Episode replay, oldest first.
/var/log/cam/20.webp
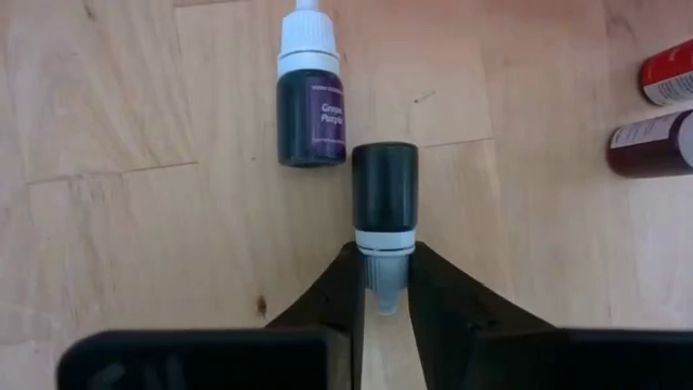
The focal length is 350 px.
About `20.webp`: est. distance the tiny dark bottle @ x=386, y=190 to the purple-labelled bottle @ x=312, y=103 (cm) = 3
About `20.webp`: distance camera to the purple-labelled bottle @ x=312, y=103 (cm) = 8
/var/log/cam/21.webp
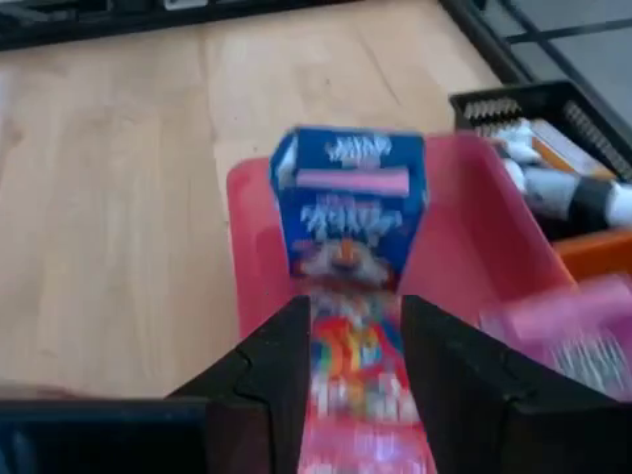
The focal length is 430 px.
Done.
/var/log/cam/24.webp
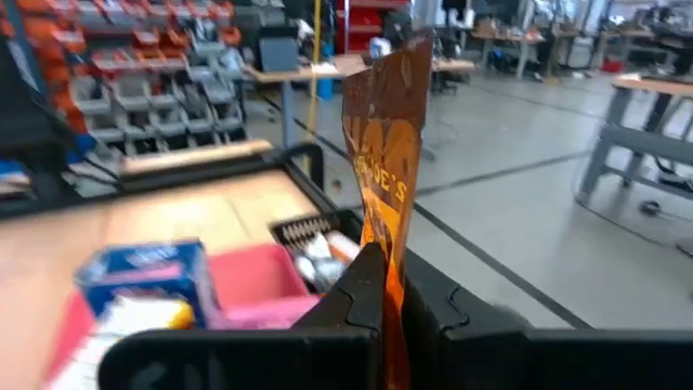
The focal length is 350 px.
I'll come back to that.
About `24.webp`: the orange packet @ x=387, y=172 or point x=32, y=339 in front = orange packet @ x=387, y=172
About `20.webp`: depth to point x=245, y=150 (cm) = 9
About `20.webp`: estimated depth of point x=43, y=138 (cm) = 9
